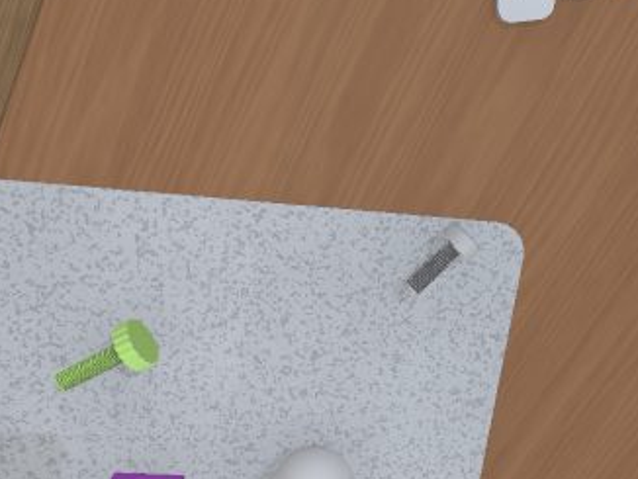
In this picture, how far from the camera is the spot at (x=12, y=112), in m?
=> 0.220
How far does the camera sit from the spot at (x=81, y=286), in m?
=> 0.234
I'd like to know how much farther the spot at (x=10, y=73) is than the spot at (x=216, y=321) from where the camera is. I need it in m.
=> 0.833
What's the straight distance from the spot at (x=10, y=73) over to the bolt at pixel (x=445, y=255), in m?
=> 1.050
